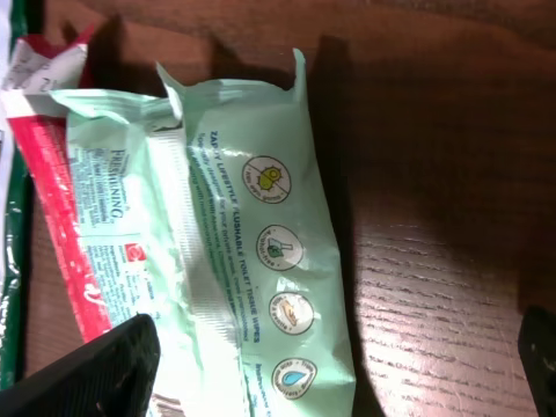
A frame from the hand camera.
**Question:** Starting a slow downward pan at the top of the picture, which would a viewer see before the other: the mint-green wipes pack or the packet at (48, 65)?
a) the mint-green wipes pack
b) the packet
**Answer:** b)

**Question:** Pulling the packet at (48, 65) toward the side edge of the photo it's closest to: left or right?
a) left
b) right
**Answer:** a)

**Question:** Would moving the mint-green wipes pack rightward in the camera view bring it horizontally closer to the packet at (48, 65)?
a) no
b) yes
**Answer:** a)

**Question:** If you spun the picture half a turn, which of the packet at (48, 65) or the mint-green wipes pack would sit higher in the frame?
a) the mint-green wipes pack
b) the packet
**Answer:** a)

